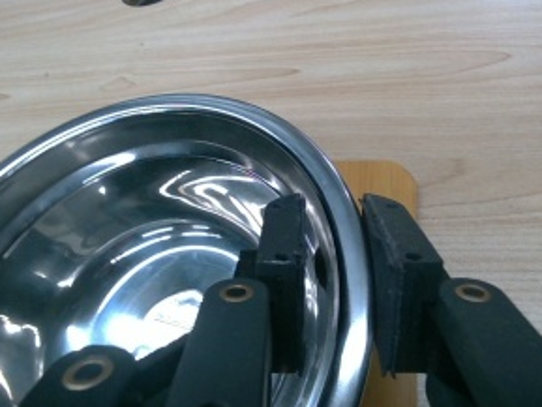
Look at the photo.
**Question:** Which of the shiny steel bowl located at (134, 259) and the point at (302, 120) is at the greater distance from the camera?
**Answer:** point at (302, 120)

**Question:** hey which is further back, the point at (25, 355) or the wooden coaster located at (383, 177)
**Answer:** wooden coaster located at (383, 177)

**Question:** what's the real distance the shiny steel bowl located at (134, 259) to the wooden coaster located at (383, 177)
Use m.
**Answer:** 0.098

**Question:** Is the point at (119, 248) nearer to the camera than the point at (45, 164), or the other way round?
**Answer:** point at (45, 164)

**Question:** Which object has the greater depth, the point at (89, 70) or the point at (113, 338)?
**Answer:** point at (89, 70)

**Question:** What's the z-distance of the point at (282, 164) from the camera? Use m.
**Answer:** 0.104

